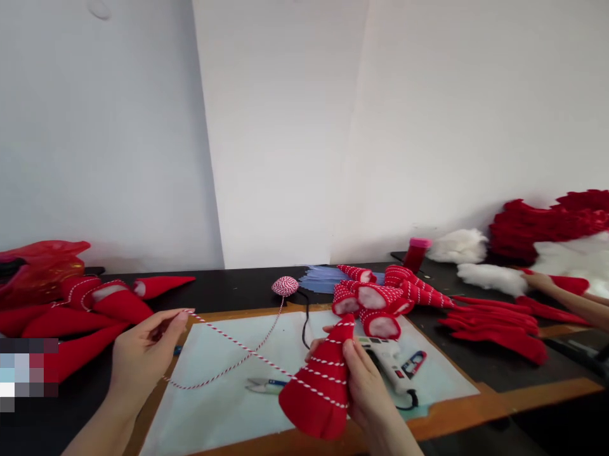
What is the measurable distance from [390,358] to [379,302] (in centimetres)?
13.5

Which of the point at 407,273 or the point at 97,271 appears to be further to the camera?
the point at 97,271

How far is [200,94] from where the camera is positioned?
1.703ft

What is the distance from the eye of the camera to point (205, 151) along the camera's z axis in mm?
583

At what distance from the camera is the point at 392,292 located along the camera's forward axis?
1.650 feet

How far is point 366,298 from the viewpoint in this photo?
0.488 meters

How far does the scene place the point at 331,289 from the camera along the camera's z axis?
648 millimetres

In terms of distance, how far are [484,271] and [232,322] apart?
2.958ft

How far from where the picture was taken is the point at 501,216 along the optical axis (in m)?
1.074

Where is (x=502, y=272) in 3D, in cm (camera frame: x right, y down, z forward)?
(72.3, 21.6, 72.6)

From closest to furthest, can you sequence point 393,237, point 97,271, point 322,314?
1. point 322,314
2. point 97,271
3. point 393,237

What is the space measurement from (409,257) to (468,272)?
20.7 centimetres

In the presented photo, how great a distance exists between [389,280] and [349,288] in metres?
0.164

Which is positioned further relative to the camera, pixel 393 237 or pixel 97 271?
pixel 393 237

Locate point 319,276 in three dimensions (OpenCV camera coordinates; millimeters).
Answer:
(54, 234, 723)

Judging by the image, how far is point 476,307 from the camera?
565 mm

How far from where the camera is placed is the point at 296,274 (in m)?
0.737

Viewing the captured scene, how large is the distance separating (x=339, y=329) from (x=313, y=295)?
34.4 centimetres

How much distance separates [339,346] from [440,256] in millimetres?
863

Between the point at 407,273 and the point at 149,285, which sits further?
the point at 407,273

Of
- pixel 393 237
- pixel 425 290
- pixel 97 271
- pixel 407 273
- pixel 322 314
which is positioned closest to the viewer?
pixel 322 314

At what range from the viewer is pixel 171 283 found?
609 millimetres

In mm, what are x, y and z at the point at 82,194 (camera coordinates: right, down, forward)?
(-727, -144, 646)
